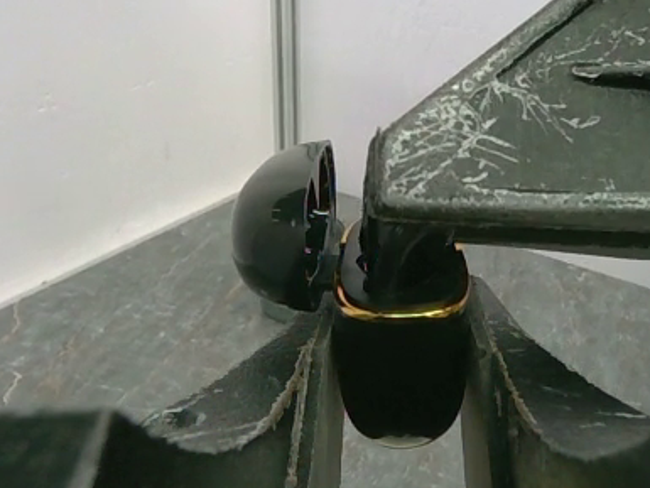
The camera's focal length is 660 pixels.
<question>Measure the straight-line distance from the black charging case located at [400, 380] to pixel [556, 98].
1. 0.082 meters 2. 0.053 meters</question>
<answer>2</answer>
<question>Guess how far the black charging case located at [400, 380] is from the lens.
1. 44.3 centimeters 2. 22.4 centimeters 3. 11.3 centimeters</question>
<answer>3</answer>
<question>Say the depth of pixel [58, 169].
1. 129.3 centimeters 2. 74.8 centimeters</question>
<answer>2</answer>
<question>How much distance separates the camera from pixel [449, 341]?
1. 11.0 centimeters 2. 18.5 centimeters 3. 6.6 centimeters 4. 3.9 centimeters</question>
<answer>1</answer>
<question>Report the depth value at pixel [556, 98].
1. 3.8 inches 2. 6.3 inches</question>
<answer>1</answer>
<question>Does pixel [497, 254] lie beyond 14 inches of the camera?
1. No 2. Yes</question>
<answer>2</answer>
